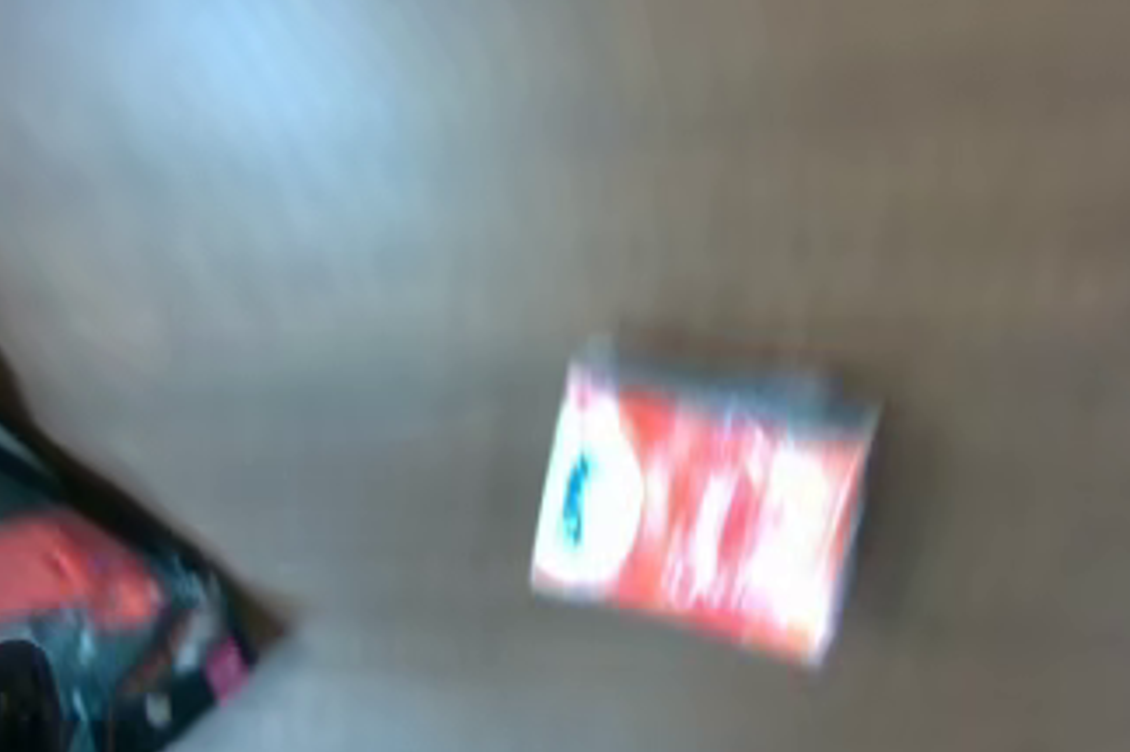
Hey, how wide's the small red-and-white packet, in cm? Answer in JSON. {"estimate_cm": 6.8}
